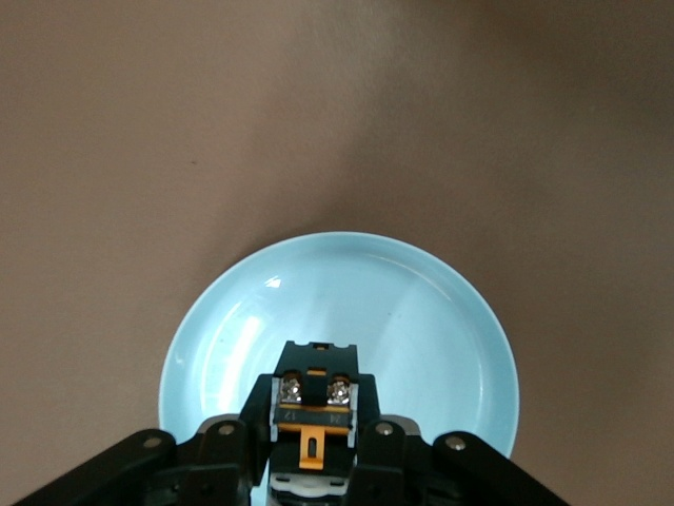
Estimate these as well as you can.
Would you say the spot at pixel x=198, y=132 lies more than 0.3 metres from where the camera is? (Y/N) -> N
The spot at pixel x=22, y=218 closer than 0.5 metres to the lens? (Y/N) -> Y
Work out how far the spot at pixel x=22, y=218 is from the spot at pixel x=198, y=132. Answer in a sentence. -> My estimate is 0.102 metres.
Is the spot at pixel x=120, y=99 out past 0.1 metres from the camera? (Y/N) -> Y
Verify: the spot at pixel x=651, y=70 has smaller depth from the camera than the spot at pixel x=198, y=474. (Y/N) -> N
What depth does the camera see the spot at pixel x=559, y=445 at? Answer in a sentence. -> I'd estimate 0.236 metres.
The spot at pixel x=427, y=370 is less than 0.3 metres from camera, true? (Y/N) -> Y
